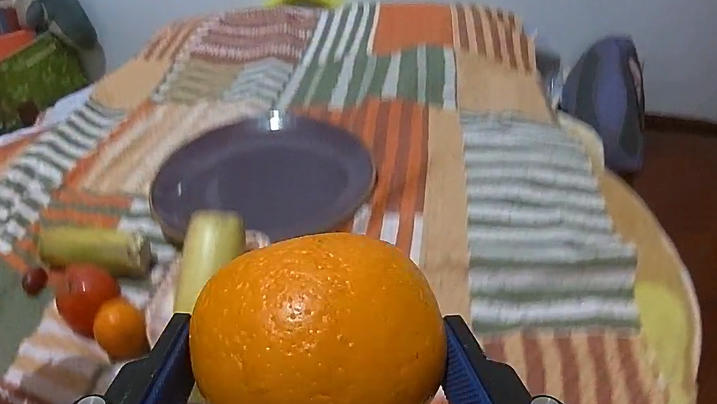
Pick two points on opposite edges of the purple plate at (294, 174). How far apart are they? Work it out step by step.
Physical span ≈ 19.8 cm
Edge pixels: (150, 198), (371, 158)
Span in the image = √((371 - 150)² + (198 - 158)²) = 225 px
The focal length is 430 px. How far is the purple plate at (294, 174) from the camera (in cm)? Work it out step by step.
Depth = focal length × physical span / span in the image = 430 × 19.8 / 225 = 37.8 cm
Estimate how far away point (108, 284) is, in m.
0.270
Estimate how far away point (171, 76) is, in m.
0.586
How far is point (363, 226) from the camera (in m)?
0.321
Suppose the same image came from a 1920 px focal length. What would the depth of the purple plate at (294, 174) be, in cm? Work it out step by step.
Depth = focal length × physical span / span in the image = 1920 × 19.8 / 225 = 169.0 cm
